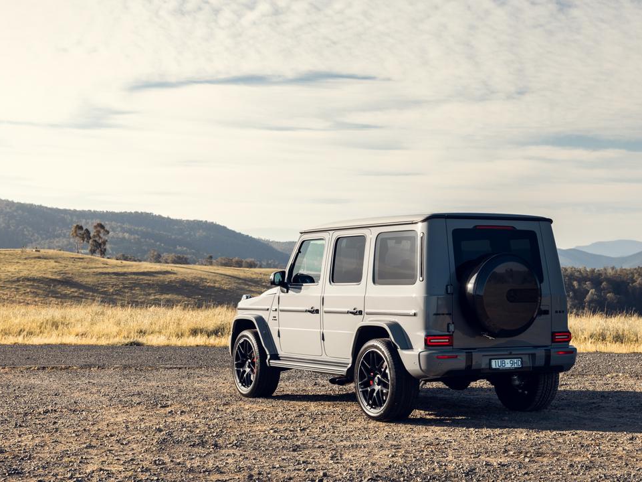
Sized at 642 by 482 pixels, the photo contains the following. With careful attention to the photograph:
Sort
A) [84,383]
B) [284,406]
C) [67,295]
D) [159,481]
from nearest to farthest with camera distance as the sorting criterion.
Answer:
[159,481], [284,406], [84,383], [67,295]

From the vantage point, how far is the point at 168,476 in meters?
6.13

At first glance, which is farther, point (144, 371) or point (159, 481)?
point (144, 371)

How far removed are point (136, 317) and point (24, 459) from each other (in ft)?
69.4

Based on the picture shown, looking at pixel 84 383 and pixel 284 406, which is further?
pixel 84 383

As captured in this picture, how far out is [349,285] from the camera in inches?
365

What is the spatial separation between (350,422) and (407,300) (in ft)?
4.70

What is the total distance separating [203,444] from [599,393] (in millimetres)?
5917

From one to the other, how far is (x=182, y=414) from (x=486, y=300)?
3.60 meters

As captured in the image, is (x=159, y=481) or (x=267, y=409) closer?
(x=159, y=481)

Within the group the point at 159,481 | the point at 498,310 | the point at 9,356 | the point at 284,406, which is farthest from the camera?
the point at 9,356

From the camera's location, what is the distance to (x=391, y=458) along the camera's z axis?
6.72 m

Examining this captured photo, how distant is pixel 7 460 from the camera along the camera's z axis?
6767 mm

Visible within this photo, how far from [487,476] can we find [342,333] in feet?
11.2

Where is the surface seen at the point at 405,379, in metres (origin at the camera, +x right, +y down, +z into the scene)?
(0.86, 1.41, 8.39)

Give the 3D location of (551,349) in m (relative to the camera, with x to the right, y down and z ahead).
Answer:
(2.44, 1.15, 8.74)

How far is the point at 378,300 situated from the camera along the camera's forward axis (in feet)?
28.7

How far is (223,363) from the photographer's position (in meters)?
15.6

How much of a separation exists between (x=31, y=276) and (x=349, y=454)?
6731 cm

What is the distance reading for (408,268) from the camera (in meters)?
8.56

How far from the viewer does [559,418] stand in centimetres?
891

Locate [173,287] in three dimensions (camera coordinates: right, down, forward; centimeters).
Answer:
(-1290, 407, 7288)

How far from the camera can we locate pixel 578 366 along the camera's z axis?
47.2 ft
